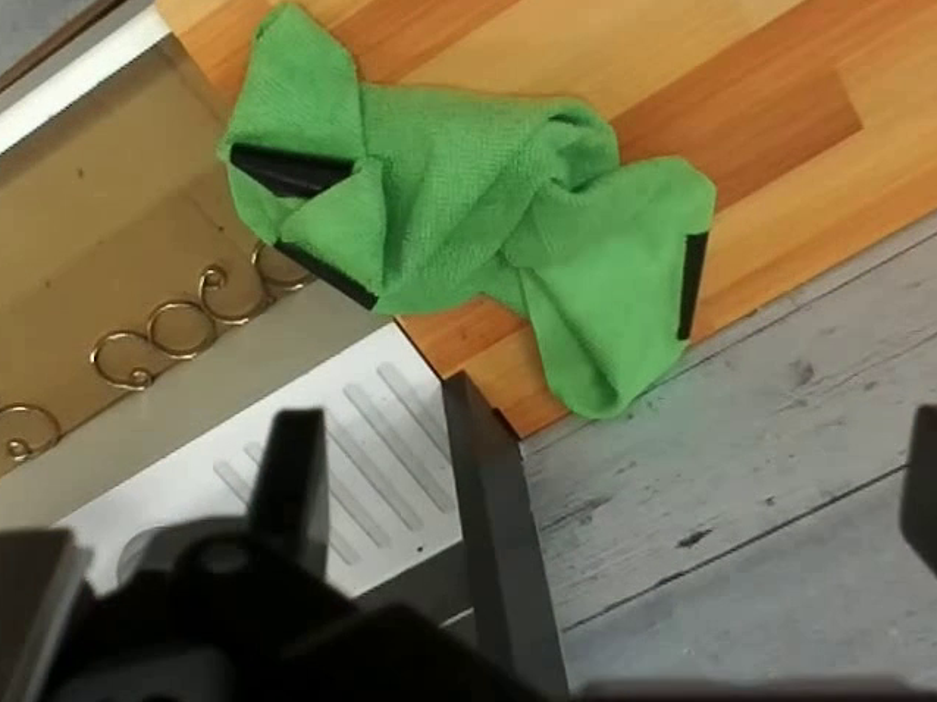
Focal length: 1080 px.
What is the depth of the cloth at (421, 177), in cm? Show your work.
Real size ≈ 20.2 cm
Edge pixels: (243, 87), (694, 316)
Apparent size = sqrt((694 - 243)^2 + (316 - 87)^2) = 506 px
Depth = focal length * real size / apparent size = 1080 * 20.2 / 506 = 43.1 cm
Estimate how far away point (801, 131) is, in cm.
42.8
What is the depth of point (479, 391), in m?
0.479
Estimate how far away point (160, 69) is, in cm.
49.5
